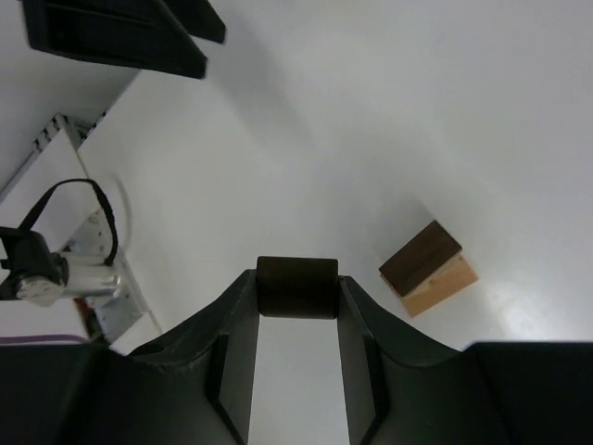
Input: How far does the dark brown block at 296,286 lie from the point of view of this shot?
Output: The dark brown block at 296,286 is at a depth of 13.2 cm.
Input: How far away does point 136,280 sit from the point where this was shot?
Output: Along the camera's viewing axis, point 136,280 is 54.8 cm out.
Input: How far is point 231,35 from where the picture was taken?
Output: The camera sees point 231,35 at a depth of 52.1 cm.
Input: distance the dark brown block at 296,286 and point 321,127
Output: In the real scene, the dark brown block at 296,286 and point 321,127 are separated by 34.1 cm, point to point.
Input: Estimate depth: point 321,127.
Output: The distance from the camera to point 321,127 is 44.2 cm.
Input: Now find how far point 418,319 is from point 354,184.
Output: Between point 354,184 and point 418,319, the distance is 16.2 cm.
Input: Which is nearest the camera out of point 497,133 and point 354,184?
Output: Of point 497,133 and point 354,184, the shallower in depth is point 497,133.
